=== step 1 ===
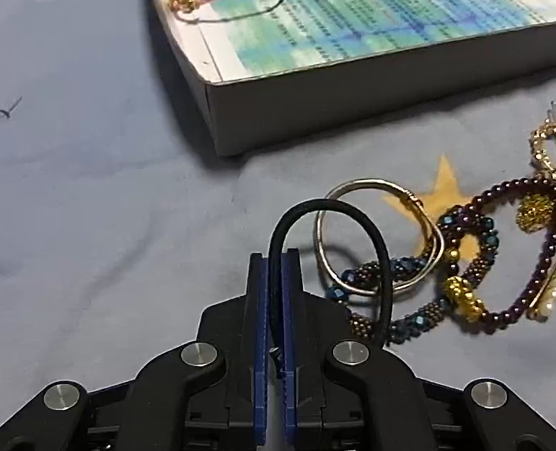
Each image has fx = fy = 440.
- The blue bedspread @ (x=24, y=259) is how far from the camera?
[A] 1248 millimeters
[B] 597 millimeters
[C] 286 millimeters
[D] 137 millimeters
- [D] 137 millimeters
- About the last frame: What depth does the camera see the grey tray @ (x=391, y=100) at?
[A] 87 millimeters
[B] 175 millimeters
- [B] 175 millimeters
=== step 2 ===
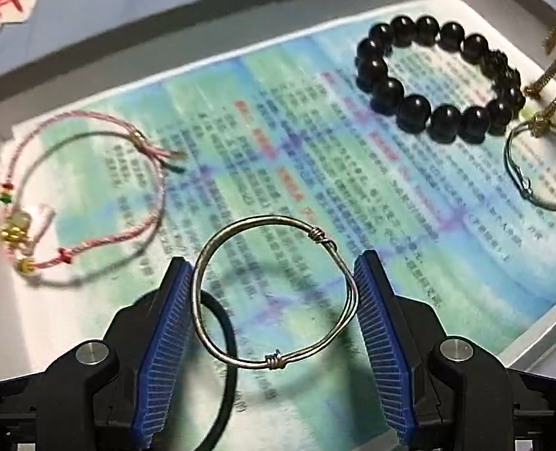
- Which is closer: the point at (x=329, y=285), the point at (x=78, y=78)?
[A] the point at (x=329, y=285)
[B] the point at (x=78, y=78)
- [A] the point at (x=329, y=285)
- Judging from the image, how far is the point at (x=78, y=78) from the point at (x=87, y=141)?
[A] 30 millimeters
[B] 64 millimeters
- [A] 30 millimeters
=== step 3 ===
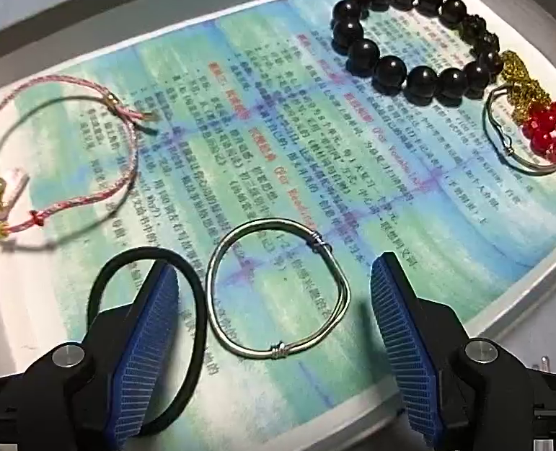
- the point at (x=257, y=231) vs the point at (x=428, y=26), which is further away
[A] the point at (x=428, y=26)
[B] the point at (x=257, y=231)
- [A] the point at (x=428, y=26)
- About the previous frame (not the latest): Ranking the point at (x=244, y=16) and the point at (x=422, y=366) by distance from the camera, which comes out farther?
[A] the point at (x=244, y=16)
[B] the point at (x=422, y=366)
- [A] the point at (x=244, y=16)
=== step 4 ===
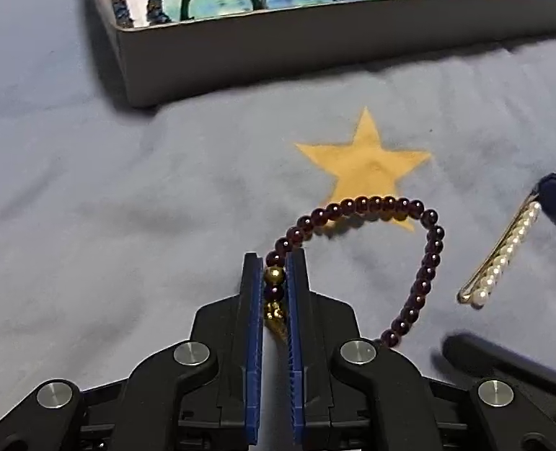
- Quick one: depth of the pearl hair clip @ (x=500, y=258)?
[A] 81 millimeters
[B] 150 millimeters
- [B] 150 millimeters
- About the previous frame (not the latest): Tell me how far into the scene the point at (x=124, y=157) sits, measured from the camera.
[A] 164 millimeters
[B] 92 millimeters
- [A] 164 millimeters
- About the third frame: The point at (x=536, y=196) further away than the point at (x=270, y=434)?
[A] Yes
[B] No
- [A] Yes
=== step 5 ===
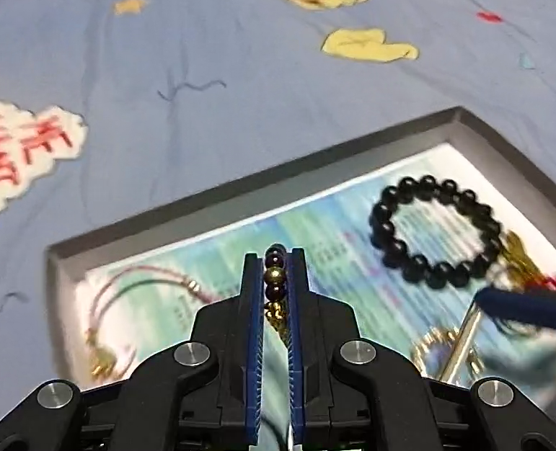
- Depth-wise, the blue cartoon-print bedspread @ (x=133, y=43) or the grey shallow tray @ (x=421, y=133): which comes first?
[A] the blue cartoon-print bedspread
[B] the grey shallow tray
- [B] the grey shallow tray
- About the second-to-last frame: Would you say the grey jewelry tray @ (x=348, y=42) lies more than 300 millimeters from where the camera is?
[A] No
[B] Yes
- [A] No
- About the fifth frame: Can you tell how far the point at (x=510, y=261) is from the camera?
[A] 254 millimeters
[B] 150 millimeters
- [A] 254 millimeters
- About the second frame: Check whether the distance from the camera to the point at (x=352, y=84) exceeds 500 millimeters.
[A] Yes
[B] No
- [B] No
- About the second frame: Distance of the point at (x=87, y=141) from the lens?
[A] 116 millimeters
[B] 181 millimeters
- [B] 181 millimeters
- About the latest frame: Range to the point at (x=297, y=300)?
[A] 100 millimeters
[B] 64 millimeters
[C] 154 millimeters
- [A] 100 millimeters
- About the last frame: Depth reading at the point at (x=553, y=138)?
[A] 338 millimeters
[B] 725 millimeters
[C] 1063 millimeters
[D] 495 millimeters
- [A] 338 millimeters
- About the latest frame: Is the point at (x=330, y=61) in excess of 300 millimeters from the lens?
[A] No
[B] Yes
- [B] Yes
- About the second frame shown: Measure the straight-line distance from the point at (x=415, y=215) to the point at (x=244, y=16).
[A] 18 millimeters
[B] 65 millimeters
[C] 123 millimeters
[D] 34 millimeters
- [C] 123 millimeters
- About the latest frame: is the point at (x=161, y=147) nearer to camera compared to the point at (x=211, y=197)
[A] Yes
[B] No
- [B] No
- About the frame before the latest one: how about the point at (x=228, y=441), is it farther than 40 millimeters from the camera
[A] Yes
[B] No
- [A] Yes
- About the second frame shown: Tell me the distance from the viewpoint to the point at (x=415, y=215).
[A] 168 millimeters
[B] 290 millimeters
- [A] 168 millimeters
